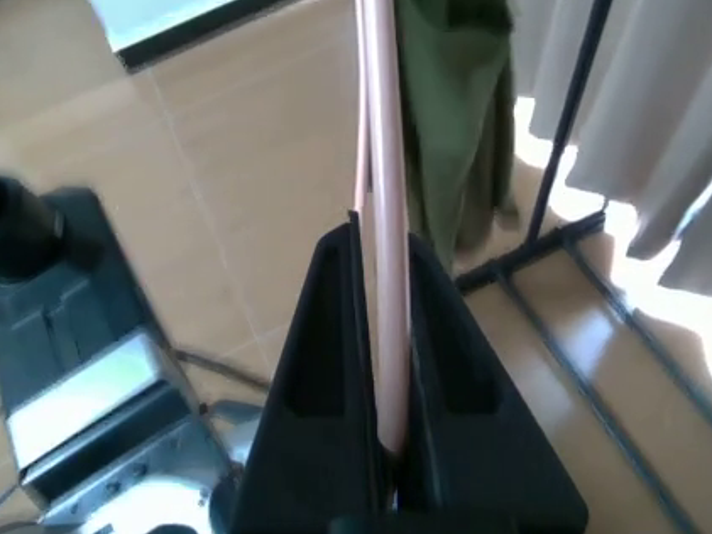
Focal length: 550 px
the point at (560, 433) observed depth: 1.01 m.
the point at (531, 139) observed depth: 1.24 m.
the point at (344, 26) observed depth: 1.61 m.
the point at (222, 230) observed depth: 1.36 m.
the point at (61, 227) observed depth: 0.51 m.
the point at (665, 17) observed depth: 0.79 m.
